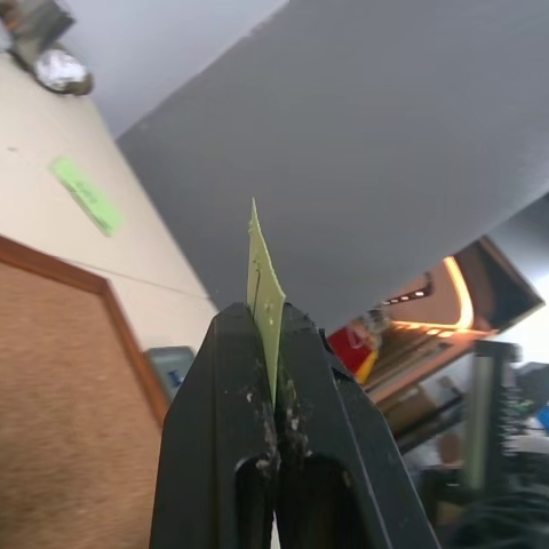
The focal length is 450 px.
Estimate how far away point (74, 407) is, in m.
0.204
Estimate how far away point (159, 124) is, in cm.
82.6
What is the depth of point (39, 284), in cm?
24.1
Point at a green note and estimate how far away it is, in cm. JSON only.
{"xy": [77, 183], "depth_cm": 43.6}
